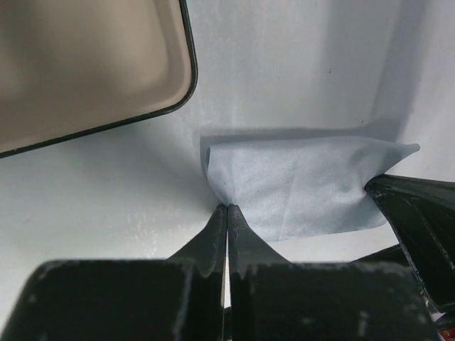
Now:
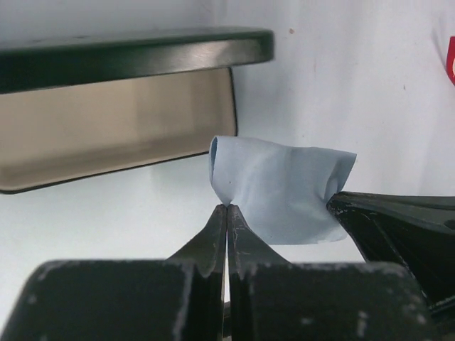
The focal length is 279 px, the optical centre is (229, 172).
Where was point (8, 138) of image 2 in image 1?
out of view
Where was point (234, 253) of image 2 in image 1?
on the gripper
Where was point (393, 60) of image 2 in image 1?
out of view
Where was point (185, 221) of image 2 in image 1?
[121, 230]
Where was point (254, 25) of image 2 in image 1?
out of view
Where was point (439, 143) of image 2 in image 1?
out of view
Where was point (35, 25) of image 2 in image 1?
out of view
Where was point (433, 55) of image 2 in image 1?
out of view
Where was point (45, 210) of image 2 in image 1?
out of view
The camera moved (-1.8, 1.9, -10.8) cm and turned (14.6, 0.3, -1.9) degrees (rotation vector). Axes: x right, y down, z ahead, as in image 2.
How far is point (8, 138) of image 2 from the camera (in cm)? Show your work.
Same point in image 1: out of view, so can't triangulate
Depth ≈ 16.9 cm
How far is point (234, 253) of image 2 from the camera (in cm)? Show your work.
Same point in image 1: it moves with the camera, so can't triangulate
Depth ≈ 8.3 cm
